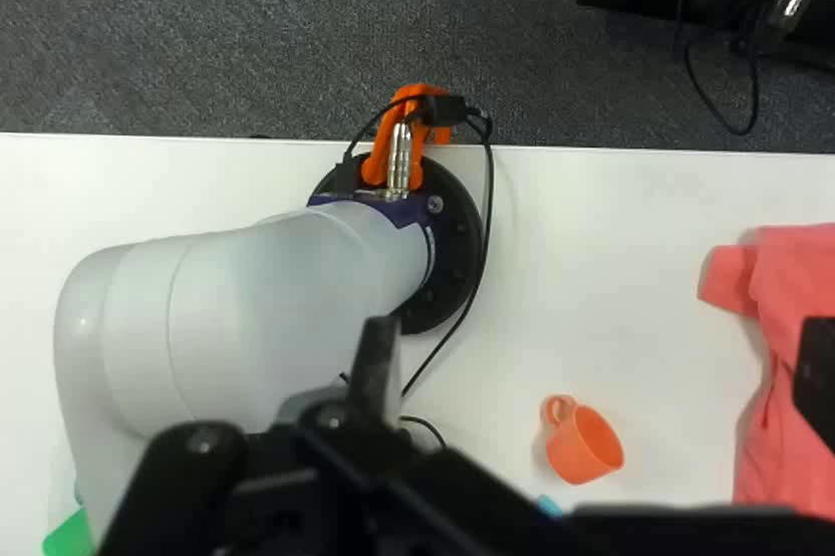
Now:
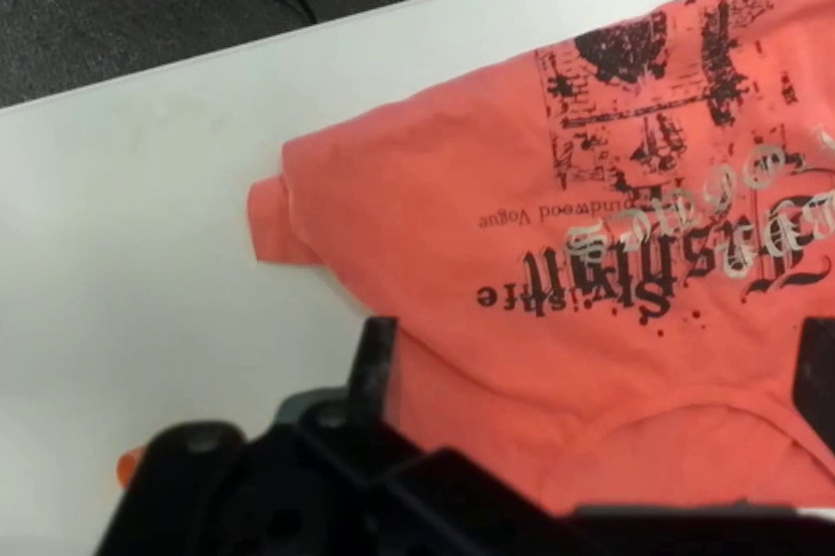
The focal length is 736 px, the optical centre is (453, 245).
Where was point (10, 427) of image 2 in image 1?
[483, 352]
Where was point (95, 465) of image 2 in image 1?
[526, 398]
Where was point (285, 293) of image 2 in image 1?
[708, 327]
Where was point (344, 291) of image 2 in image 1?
[760, 340]
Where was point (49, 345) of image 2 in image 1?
[532, 308]
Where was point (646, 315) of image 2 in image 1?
out of view
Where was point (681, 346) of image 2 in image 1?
out of view
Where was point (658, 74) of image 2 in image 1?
out of view
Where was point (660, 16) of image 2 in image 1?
out of view
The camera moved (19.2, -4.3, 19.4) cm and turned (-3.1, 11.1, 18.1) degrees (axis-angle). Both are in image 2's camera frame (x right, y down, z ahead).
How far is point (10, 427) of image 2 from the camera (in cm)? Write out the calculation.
Same point in image 1: (483, 352)
Lens distortion: small
Without the rotation = (483, 352) rotated by (3.1, -11.1, -18.1) degrees = (368, 321)
Shift in x = 368 - 10 = 358 px
Pixels from centre = 368 - 453 = -85 px
Depth = (focal length * move right - pixels from centre * move ahead) / shift = (736 * 19.2 - (-85) * 19.4) / 358 = (14131.2 - (-1649)) / 358 = 15780.2 / 358 = 44.1 cm
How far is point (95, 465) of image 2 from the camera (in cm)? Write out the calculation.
Same point in image 1: (526, 398)
Lens distortion: small
Without the rotation = (526, 398) rotated by (3.1, -11.1, -18.1) degrees = (422, 349)
Shift in x = 422 - 95 = 327 px
Pixels from centre = 422 - 453 = -31 px
Depth = (focal length * move right - pixels from centre * move ahead) / shift = (736 * 19.2 - (-31) * 19.4) / 327 = (14131.2 - (-601.4)) / 327 = 14732.6 / 327 = 45.1 cm
